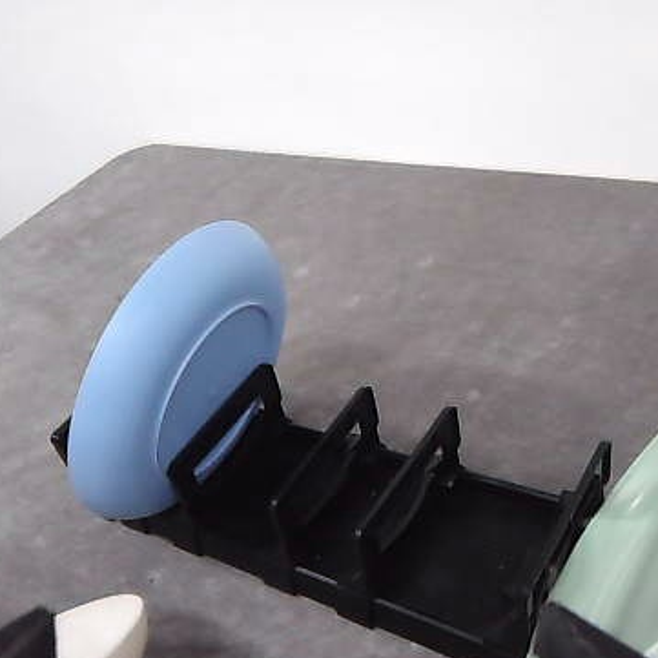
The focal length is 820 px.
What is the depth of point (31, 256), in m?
0.922
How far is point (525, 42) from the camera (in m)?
0.696
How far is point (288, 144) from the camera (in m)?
0.934
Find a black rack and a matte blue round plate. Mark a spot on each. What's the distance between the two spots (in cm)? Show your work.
Black rack: pixel (431, 551), depth ≈ 48.0 cm
Matte blue round plate: pixel (199, 319), depth ≈ 44.5 cm
Gap across the image ≈ 18.5 cm
Depth gap = 48.0 - 44.5 = 3.5 cm
Straight-line distance = sqrt(gap across the image^2 + depth gap^2) = sqrt(18.5^2 + 3.5^2) = 18.8 cm
